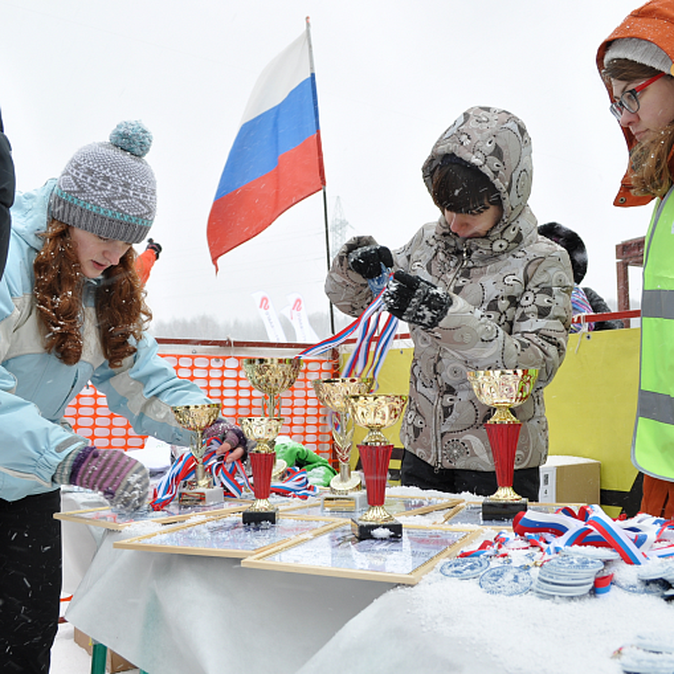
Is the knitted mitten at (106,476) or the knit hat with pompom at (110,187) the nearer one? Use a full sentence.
Depth-wise, of the knitted mitten at (106,476) and the knit hat with pompom at (110,187), the nearer is the knitted mitten.
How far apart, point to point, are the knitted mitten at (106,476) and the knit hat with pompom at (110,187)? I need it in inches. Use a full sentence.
The distance of the knitted mitten at (106,476) from the knit hat with pompom at (110,187) is about 28.2 in.
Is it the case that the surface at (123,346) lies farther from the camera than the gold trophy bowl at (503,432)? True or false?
true
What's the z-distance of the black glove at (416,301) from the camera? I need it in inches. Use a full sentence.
In this image, the depth of the black glove at (416,301) is roughly 77.5 in.
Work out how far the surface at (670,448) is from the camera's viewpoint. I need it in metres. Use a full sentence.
The depth of the surface at (670,448) is 1.793 m.
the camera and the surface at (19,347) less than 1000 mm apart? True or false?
false
